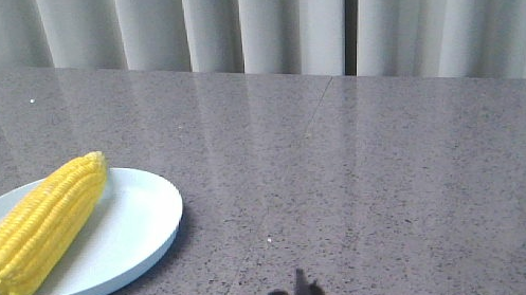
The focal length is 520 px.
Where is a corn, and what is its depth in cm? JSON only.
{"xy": [12, 261], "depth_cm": 35.5}
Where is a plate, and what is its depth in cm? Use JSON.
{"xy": [129, 229], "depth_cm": 44.5}
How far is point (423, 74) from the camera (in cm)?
75.5
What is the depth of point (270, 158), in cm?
54.9
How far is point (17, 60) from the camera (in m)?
0.896
